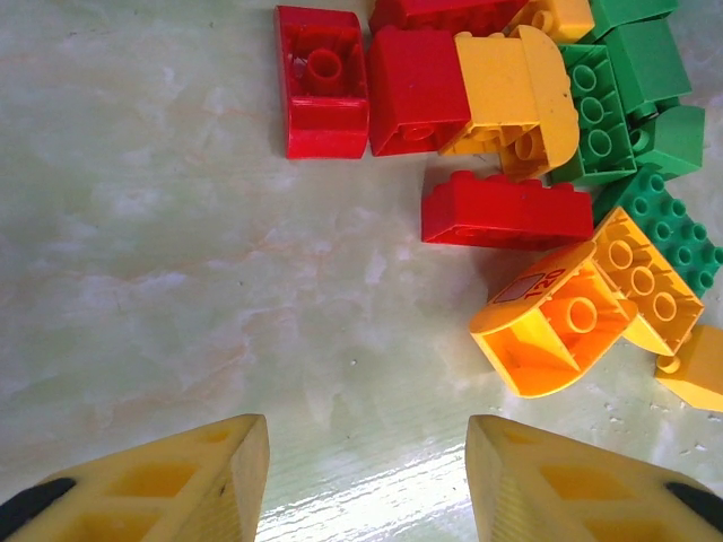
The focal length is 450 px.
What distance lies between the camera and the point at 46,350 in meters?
0.150

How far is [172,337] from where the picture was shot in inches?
6.36

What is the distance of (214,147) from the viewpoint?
175 mm

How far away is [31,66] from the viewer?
0.161 m

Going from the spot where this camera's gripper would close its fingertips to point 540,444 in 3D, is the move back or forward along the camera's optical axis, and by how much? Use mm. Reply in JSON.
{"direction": "back", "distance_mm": 20}

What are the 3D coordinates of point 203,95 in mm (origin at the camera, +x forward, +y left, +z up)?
(177, 63, 70)

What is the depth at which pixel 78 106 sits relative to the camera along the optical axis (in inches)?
6.44

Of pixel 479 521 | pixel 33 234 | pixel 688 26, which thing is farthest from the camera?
pixel 688 26

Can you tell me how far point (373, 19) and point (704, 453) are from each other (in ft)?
0.868

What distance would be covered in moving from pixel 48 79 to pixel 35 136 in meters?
0.022

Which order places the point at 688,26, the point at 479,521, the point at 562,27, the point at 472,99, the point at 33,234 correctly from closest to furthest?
the point at 479,521
the point at 33,234
the point at 472,99
the point at 562,27
the point at 688,26

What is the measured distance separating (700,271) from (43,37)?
29.4cm

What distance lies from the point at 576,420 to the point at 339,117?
17.1 centimetres

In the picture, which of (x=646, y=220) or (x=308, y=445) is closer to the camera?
(x=308, y=445)

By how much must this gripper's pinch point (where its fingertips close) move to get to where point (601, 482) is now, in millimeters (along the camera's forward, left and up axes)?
(-27, -36, -3)

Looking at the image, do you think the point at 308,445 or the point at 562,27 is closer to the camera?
the point at 308,445

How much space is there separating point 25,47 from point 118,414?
13.8cm

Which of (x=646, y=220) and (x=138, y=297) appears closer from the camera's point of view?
(x=138, y=297)

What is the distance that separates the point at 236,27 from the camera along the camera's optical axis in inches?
7.27

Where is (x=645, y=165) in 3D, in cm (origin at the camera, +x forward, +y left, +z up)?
(20.9, -13.5, 5.0)

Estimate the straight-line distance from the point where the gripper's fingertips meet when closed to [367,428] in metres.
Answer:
0.088

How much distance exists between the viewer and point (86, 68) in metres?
0.166

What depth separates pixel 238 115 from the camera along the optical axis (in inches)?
7.08

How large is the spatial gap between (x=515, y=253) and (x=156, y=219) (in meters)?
0.155

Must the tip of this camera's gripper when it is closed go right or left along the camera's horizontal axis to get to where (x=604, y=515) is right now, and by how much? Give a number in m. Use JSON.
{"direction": "right", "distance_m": 0.030}

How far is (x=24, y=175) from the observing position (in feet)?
0.510

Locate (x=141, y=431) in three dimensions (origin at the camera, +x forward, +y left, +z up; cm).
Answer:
(15.5, 7.7, -5.7)
